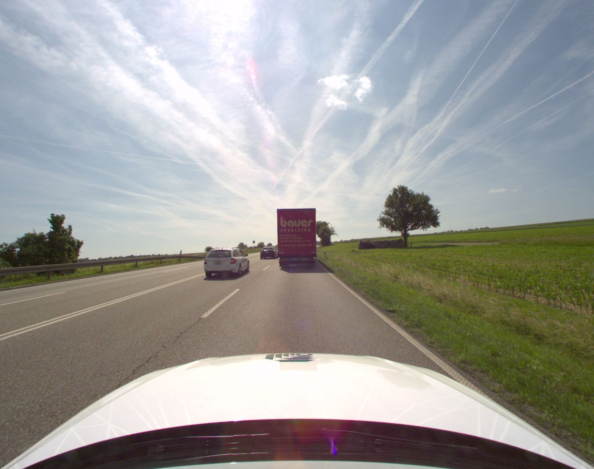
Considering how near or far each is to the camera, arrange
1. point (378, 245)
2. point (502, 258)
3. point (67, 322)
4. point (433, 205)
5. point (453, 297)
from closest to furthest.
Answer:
1. point (67, 322)
2. point (453, 297)
3. point (502, 258)
4. point (433, 205)
5. point (378, 245)

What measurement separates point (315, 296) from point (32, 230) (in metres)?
18.0

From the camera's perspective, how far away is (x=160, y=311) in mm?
6812

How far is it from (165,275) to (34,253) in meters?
7.40

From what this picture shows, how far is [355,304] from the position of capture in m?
7.29

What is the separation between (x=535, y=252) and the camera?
26612 mm

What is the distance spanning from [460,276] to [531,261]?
790cm

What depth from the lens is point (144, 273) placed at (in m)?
18.0

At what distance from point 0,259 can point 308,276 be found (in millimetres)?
16357

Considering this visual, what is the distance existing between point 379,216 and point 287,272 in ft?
142

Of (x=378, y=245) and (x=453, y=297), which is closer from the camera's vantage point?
(x=453, y=297)

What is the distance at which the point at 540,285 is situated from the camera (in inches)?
426

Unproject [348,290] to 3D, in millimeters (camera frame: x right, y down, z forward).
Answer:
(1686, 1818, 9498)

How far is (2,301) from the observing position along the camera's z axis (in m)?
8.64

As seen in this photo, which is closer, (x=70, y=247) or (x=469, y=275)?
(x=469, y=275)

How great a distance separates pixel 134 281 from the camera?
1317 centimetres

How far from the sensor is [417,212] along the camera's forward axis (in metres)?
51.4

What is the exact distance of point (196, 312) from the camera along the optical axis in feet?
21.5

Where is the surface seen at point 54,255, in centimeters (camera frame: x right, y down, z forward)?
(-1474, 123, 1696)

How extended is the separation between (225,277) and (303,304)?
7.59m

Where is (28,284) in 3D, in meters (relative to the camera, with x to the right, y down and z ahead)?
(-12.15, 2.24, 12.50)

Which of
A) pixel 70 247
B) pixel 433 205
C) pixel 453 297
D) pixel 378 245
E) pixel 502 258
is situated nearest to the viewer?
pixel 453 297

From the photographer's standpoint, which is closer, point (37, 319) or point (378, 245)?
point (37, 319)
